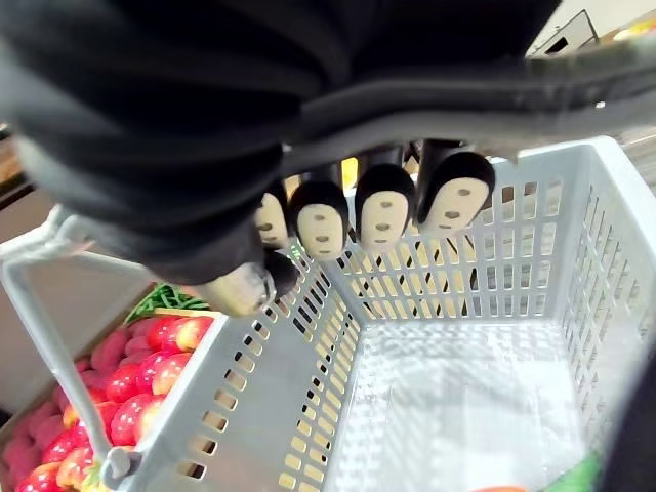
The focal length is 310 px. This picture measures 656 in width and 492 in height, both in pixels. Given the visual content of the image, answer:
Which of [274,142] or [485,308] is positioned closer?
[274,142]

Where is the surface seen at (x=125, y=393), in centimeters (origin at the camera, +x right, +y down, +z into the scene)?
(-34.4, 23.8, 54.6)

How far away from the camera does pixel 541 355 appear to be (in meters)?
0.290

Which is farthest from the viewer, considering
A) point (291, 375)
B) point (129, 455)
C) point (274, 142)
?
point (291, 375)

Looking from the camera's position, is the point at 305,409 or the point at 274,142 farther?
the point at 305,409

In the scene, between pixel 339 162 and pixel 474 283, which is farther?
pixel 474 283

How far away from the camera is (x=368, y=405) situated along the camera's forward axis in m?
0.322

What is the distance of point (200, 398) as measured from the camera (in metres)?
0.201

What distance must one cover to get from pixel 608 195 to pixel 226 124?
0.698 ft

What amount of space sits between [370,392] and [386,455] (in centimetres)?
5.9

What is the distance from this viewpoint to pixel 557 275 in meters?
0.267

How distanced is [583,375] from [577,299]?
0.184 ft

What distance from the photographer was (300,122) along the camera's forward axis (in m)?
0.062

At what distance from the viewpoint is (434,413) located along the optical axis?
29.8cm

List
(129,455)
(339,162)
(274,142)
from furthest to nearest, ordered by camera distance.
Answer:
(129,455) → (339,162) → (274,142)

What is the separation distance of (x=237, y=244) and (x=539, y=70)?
73 mm

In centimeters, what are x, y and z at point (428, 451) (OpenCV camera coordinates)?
(9.9, 17.5, 28.1)

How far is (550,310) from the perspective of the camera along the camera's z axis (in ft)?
0.978

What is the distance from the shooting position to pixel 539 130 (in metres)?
0.067

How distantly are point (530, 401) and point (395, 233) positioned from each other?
0.881 ft

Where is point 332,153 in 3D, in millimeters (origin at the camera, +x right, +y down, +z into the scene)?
(3, -25, 73)

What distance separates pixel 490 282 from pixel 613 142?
151 millimetres

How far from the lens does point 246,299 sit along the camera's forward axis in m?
0.096
